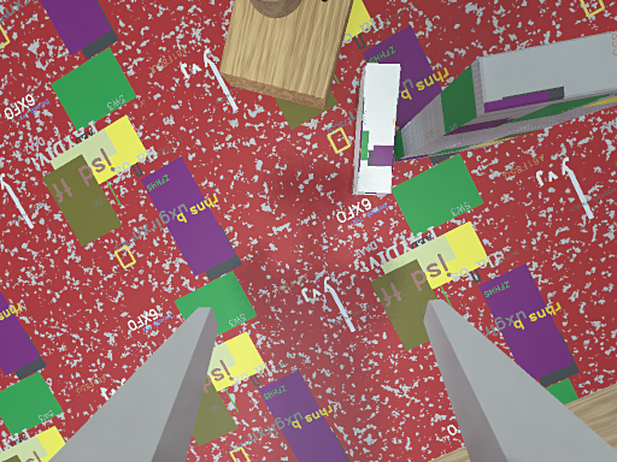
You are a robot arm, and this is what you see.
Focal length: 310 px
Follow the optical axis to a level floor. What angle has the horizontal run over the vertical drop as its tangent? approx. 7 degrees
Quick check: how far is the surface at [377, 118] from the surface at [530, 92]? approx. 12 centimetres
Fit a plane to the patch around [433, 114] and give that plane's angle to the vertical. approx. 0 degrees
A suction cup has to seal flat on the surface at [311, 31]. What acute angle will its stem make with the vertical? approx. 0 degrees
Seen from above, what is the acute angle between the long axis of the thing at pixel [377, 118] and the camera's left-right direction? approx. 87 degrees
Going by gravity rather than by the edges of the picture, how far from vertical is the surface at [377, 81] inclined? approx. 90 degrees
